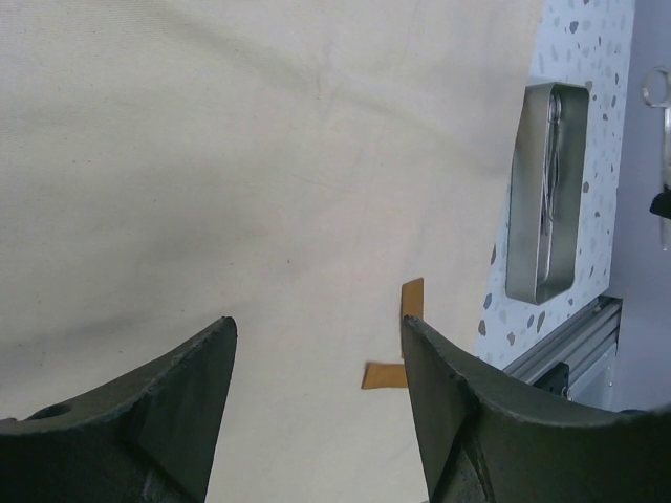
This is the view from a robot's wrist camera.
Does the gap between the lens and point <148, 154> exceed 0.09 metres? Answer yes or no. yes
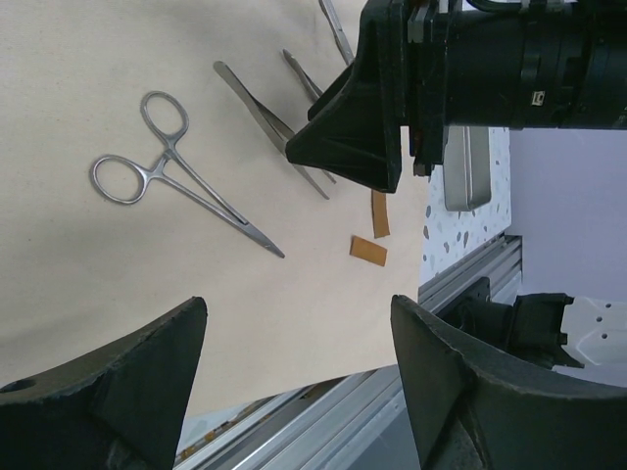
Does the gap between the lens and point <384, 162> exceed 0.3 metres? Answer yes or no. no
